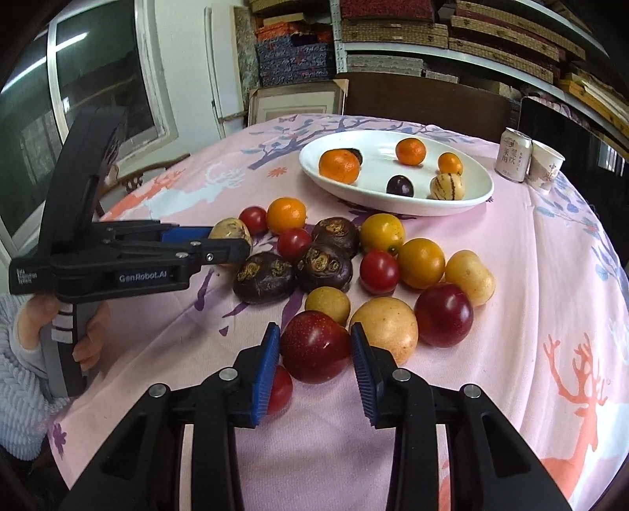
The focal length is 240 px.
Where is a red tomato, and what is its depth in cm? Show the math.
Pixel: (378, 267)
Endpoints: (359, 272), (399, 272)
Size in the image = 399 - 359 = 40 px
Physical size ≈ 2.8 cm
Depth = focal length * physical size / size in the image = 240 * 2.8 / 40 = 16.8 cm
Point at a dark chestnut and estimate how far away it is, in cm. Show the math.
Pixel: (265, 277)
Endpoints: (233, 284), (294, 271)
Size in the image = sqrt((294 - 233)^2 + (284 - 271)^2) = 62 px
Physical size ≈ 4.6 cm
Depth = focal length * physical size / size in the image = 240 * 4.6 / 62 = 17.8 cm
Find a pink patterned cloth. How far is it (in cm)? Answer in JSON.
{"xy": [188, 330], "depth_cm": 16.2}
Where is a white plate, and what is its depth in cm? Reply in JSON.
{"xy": [376, 144], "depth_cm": 35.9}
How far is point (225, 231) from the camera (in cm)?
18.8
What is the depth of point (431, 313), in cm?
13.0
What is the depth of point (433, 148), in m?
0.332
